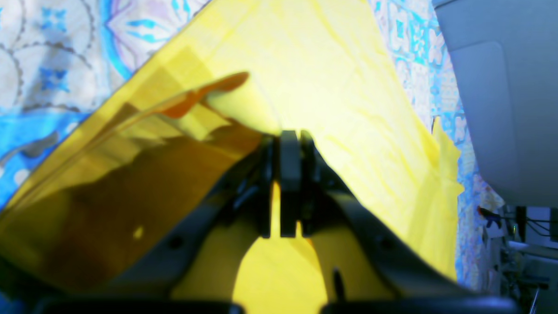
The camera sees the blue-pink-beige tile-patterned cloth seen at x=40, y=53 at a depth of 11.7 centimetres.
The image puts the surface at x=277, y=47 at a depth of 21.6 centimetres.
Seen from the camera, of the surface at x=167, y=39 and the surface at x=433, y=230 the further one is the surface at x=433, y=230.
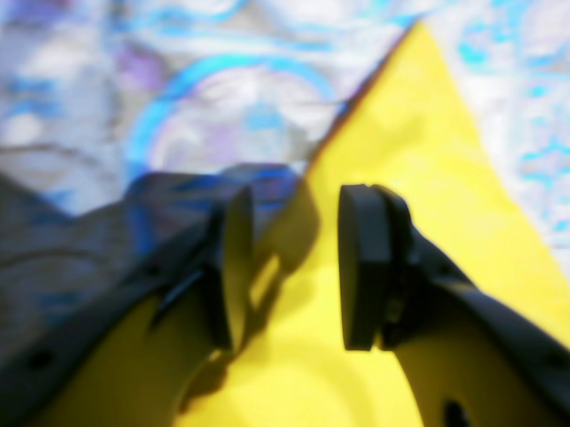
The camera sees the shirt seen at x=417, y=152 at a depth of 16.5 centimetres.
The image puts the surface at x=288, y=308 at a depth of 14.6 centimetres.
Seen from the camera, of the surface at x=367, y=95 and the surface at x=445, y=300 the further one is the surface at x=367, y=95.
